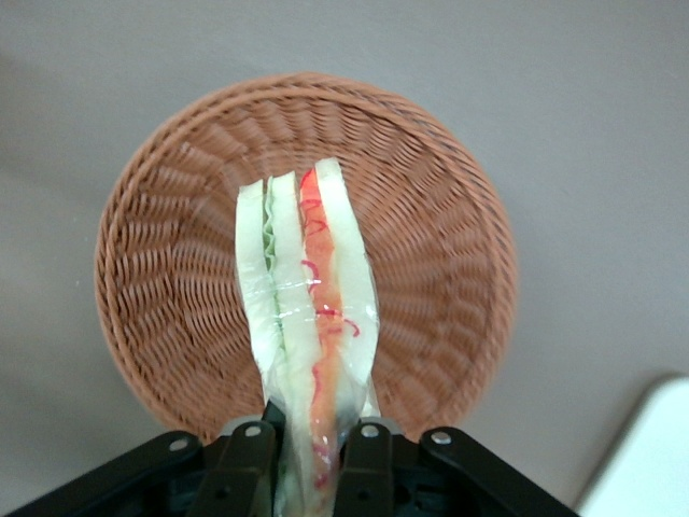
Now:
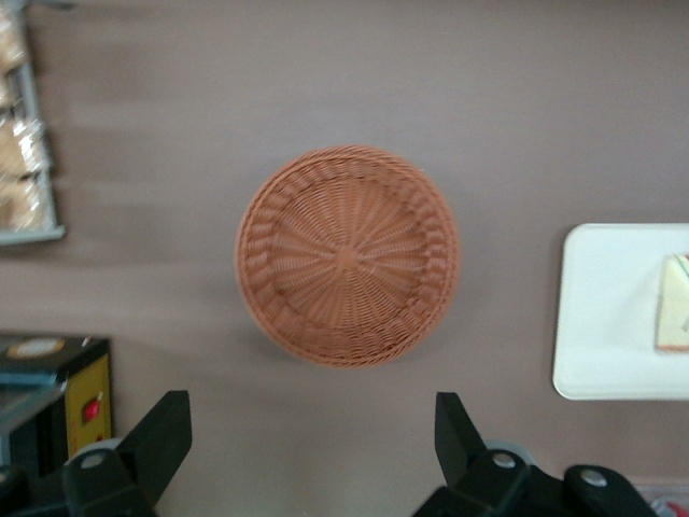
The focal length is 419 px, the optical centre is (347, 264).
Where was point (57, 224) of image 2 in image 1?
out of view
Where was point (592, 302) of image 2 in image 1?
[648, 493]
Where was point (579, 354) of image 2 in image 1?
out of view
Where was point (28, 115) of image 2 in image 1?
out of view
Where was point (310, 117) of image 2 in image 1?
[342, 20]
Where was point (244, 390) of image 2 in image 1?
[65, 422]
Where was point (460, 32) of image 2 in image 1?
out of view
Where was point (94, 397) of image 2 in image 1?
out of view
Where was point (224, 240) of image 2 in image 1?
[112, 172]
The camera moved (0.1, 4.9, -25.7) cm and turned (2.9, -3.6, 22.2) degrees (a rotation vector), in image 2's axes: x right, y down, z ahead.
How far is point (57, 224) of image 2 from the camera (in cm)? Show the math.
Match in image 1: out of view, so can't triangulate
Depth by eye ≈ 58.8 cm
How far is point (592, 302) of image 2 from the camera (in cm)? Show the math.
Match in image 1: (648, 493)
Lens distortion: small
Without the rotation = (648, 493) rotated by (-2.9, 3.6, -22.2) degrees = (772, 386)
Disparity in x = 772 - 592 = 180 px
Pixels from centre = 772 - 347 = 425 px
Depth = (focal length * move right - pixels from centre * move ahead) / disparity = (419 * 0.1 - 425 * (-25.7)) / 180 = (41.9 - (-10922.5)) / 180 = 10964.4 / 180 = 60.9 cm
